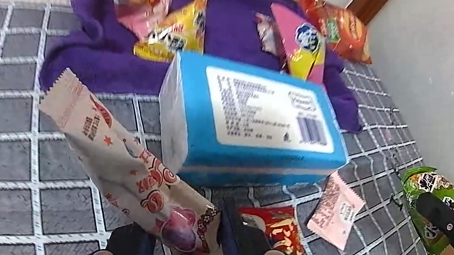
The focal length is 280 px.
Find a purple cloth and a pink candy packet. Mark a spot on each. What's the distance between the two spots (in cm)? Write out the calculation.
Purple cloth: at (99, 51), depth: about 20.0 cm
Pink candy packet: at (124, 171), depth: about 8.5 cm
Difference in the image plane: about 8.7 cm
Depth difference = 20.0 - 8.5 = 11.5 cm
Straight-line distance = sqrt(difference in the image plane^2 + depth difference^2) = sqrt(8.7^2 + 11.5^2) = 14.4 cm
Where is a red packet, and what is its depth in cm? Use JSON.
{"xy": [279, 222], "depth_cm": 19.8}
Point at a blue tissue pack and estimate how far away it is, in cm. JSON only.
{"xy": [236, 123], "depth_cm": 18.5}
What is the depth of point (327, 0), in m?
0.609
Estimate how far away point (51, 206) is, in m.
0.165
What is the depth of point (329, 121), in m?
0.230
